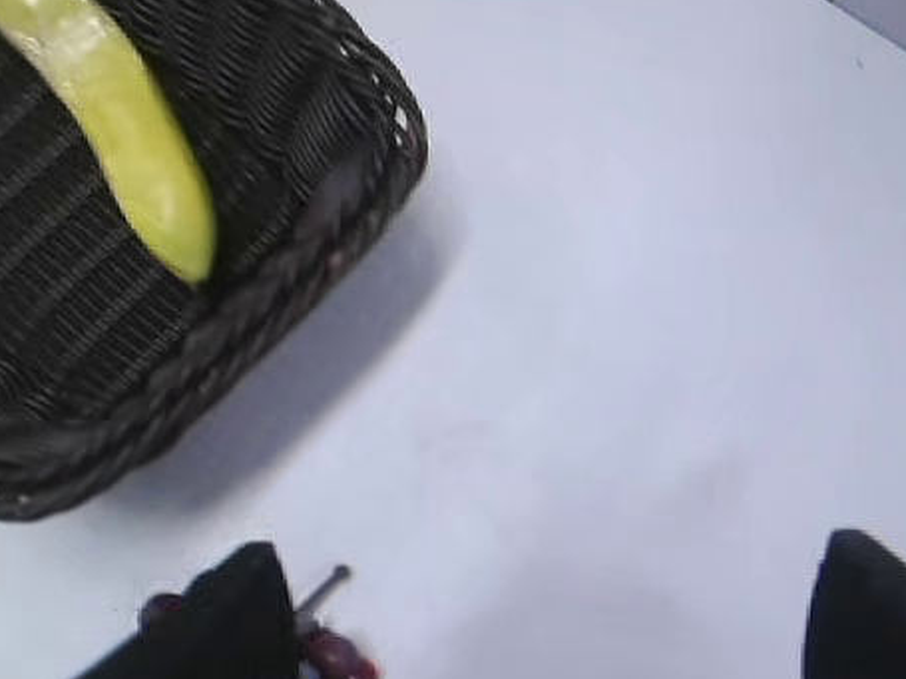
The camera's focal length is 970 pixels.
- How far must you still advance to be level with the basket located at (74, 357)?
1: 7 cm
2: 3 cm
3: 13 cm
4: 26 cm
- 4
- Where does the basket located at (74, 357) sit laterally compared with the fingertips?
1: left 18 cm
2: right 18 cm
- 1
